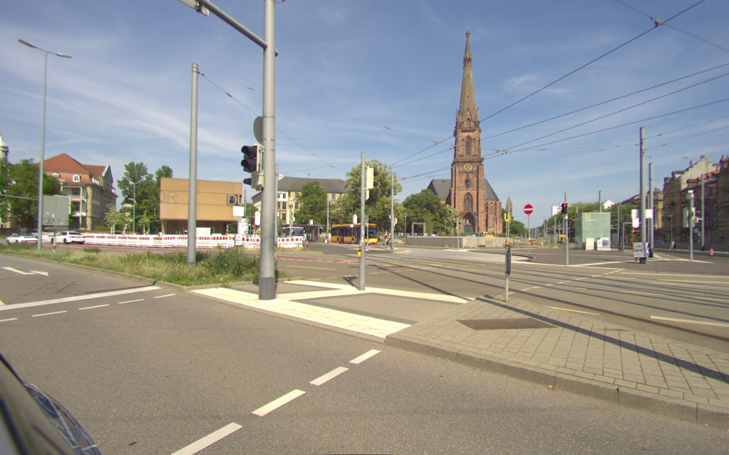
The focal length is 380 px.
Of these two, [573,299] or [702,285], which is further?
[702,285]

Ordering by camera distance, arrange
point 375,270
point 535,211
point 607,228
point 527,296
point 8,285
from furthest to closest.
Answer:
1. point 607,228
2. point 535,211
3. point 375,270
4. point 8,285
5. point 527,296

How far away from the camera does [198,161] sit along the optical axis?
1345 cm

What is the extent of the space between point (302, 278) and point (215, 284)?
3203 mm

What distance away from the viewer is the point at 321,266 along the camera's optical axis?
58.2ft

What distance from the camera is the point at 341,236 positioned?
57.1 meters

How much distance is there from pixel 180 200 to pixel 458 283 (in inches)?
1624

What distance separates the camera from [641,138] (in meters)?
21.9

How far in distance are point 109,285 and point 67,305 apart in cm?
285

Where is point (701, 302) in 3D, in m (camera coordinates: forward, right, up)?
(8.27, 7.47, -1.61)

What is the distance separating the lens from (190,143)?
13.2 m

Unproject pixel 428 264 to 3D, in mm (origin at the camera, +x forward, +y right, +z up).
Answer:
(19347, 3563, -1909)

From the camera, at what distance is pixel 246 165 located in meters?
7.80

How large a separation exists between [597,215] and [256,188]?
45129 millimetres

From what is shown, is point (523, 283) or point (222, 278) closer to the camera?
point (222, 278)

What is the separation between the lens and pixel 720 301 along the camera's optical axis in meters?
8.62

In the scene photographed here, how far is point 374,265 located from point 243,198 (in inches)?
1449

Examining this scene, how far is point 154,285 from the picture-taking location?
9.85 m

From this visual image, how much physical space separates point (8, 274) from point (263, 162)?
11.1 metres

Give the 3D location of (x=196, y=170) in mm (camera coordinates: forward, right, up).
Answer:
(13277, -5711, 1893)

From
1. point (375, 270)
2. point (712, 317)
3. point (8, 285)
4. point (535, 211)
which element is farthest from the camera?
point (535, 211)

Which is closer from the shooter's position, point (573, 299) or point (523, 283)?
point (573, 299)

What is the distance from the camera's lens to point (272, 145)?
8006 mm
